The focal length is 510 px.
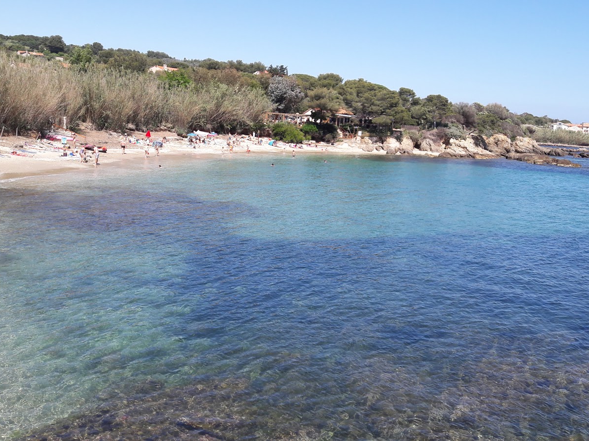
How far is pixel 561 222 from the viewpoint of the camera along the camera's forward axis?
29.5 meters

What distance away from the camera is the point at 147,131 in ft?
201

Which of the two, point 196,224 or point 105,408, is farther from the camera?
point 196,224

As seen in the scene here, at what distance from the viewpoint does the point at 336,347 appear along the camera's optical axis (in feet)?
37.9

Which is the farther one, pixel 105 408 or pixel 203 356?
pixel 203 356

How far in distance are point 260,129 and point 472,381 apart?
216ft

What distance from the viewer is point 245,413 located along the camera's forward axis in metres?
8.81

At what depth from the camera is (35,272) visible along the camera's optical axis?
1531cm

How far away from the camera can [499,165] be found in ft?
228

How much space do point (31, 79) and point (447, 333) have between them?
44.5 m

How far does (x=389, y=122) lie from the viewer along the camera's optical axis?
7967cm

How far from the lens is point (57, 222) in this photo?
848 inches

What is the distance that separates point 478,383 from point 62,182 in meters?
28.7

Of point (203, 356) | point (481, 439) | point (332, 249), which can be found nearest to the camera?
point (481, 439)

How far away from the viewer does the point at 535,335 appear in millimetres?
12778

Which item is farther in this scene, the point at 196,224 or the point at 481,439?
the point at 196,224

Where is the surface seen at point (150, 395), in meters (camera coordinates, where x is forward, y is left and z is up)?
(9.19, 2.58, -3.14)

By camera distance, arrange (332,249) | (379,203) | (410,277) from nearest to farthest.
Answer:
(410,277) < (332,249) < (379,203)

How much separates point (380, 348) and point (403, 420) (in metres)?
2.82

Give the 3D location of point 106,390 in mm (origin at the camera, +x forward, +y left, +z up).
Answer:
(9276, 3396, -3079)

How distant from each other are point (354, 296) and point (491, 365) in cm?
483

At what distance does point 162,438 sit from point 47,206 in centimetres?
1949

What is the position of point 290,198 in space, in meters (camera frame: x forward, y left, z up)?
(32.19, 0.26, 1.40)
